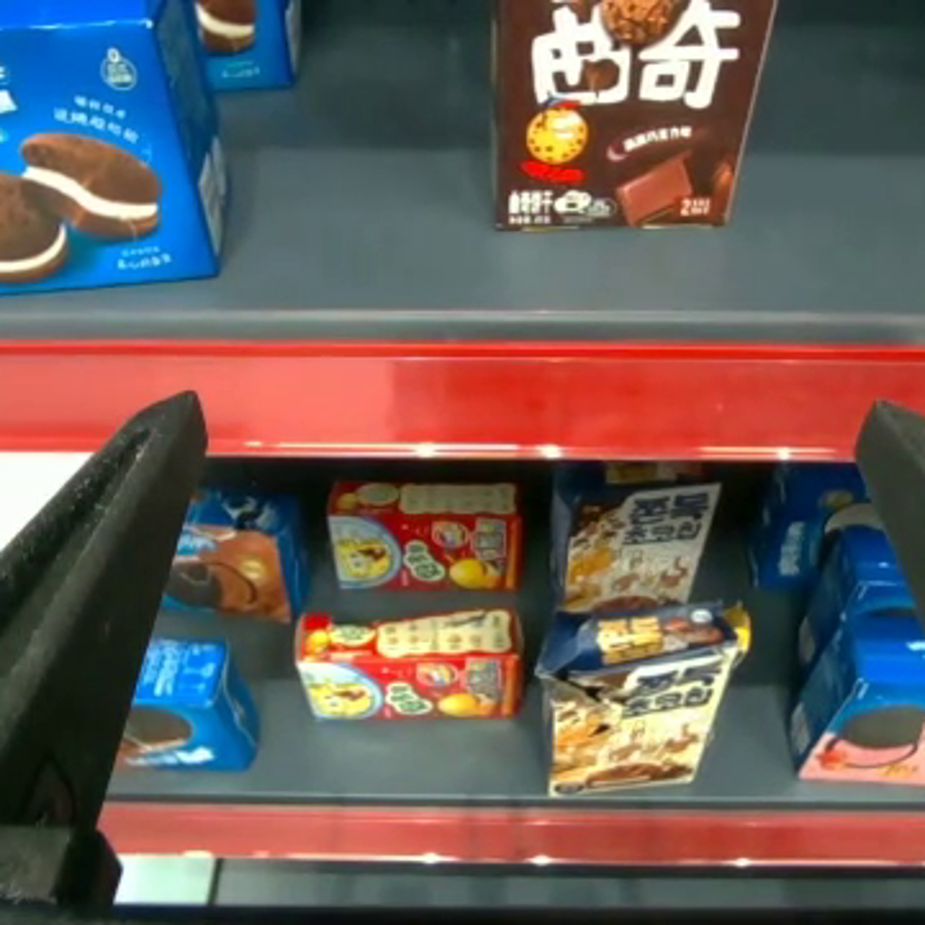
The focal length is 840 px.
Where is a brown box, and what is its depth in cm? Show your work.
Location: (628, 75)
Opposite edges: (497, 114), (748, 114)
Apparent span = 748 - 497 = 251 px
Physical span ≈ 9.0 cm
Distance from the camera = focal length * physical span / apparent span = 840 * 9.0 / 251 = 30.1 cm
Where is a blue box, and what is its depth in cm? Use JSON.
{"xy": [193, 718], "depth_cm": 56.0}
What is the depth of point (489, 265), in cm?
31.2
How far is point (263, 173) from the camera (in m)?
0.363
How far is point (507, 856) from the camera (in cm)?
60.3
